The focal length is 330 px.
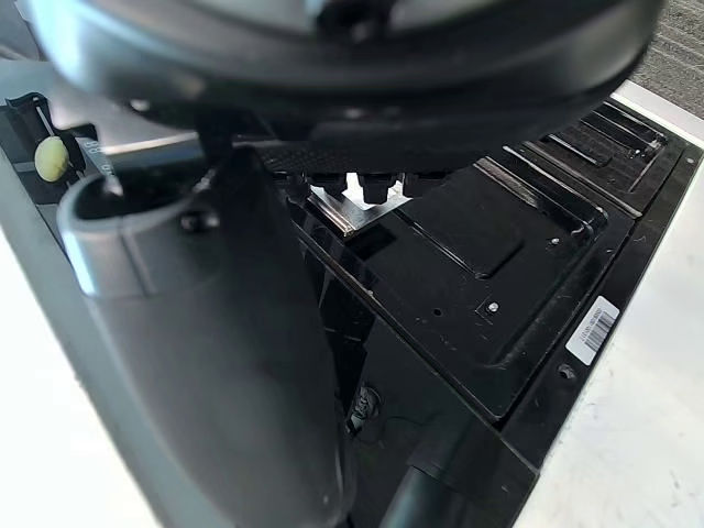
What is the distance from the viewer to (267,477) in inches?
2.37

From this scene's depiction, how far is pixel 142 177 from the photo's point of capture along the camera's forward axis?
4.9cm

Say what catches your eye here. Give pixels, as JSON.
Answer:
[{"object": "dishwasher door", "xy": [474, 259]}]

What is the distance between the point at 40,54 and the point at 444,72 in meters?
0.21

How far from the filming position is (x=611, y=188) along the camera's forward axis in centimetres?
26.8

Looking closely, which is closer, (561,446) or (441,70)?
(441,70)

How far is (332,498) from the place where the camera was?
0.07 m

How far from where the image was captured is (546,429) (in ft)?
0.46

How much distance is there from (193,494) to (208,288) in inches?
2.24

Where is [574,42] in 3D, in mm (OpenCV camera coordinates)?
(29, -30, 44)

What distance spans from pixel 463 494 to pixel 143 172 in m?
0.14

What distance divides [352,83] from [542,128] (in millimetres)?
34

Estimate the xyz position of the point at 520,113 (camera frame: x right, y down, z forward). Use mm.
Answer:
(26, -24, 52)

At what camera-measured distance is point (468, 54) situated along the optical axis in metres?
0.04

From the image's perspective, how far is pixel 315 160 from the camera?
68 mm

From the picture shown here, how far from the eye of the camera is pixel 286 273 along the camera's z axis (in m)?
0.06

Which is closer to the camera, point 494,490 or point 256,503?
point 256,503

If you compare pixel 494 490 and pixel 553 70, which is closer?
pixel 553 70
